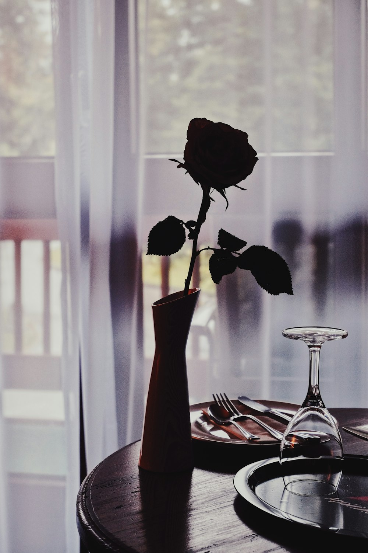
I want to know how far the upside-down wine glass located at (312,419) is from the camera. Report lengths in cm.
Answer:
78.9
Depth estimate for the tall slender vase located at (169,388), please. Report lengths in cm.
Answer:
84.8
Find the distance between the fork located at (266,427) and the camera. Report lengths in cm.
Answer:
92.3
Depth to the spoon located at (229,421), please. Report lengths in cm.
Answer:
95.2
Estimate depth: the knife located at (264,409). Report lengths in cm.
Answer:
99.7
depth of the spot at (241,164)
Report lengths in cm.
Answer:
79.1
